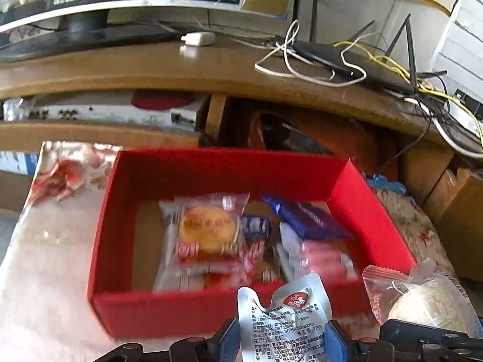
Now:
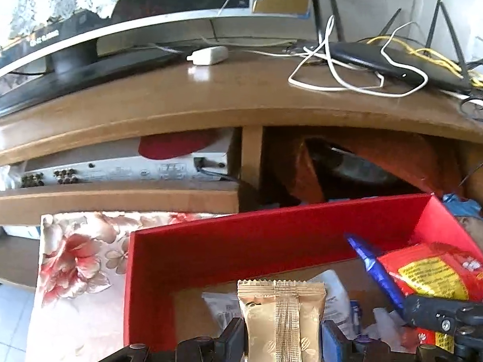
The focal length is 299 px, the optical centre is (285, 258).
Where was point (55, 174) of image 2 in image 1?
[59, 112]
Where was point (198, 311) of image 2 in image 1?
[154, 216]
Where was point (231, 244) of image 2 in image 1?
[187, 170]
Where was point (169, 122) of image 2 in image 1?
[160, 81]
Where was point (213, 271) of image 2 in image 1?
[171, 190]
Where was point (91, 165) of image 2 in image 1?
[90, 108]
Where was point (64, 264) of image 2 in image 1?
[55, 179]
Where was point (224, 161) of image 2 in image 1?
[194, 119]
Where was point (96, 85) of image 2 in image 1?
[104, 48]
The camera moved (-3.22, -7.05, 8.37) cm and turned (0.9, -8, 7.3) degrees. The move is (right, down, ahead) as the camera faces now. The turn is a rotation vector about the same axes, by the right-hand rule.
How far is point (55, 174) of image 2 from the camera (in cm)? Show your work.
Same point in image 1: (59, 112)
Lens distortion: too large to triangulate
Depth ≈ 29.5 cm
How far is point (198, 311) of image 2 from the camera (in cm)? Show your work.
Same point in image 1: (154, 216)
Lens distortion: too large to triangulate
Depth ≈ 24.3 cm
